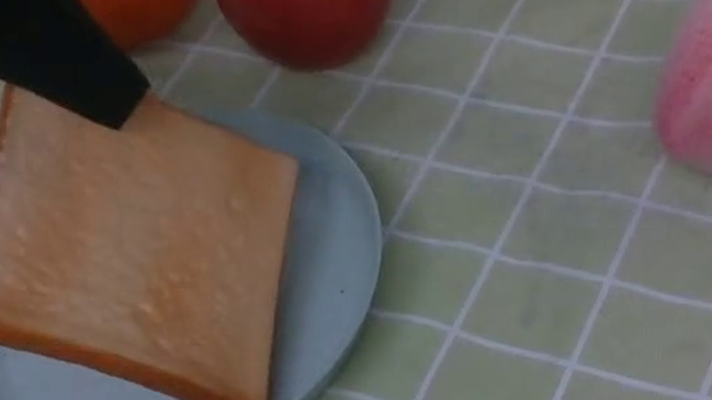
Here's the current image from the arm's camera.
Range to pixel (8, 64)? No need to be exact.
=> About 421 mm from the camera.
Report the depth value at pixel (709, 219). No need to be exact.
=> Looks like 478 mm.
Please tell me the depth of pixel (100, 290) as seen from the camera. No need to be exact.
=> Somewhere near 441 mm.
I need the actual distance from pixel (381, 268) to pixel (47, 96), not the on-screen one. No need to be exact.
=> That's roughly 147 mm.
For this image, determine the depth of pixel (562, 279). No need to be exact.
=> Its depth is about 476 mm.
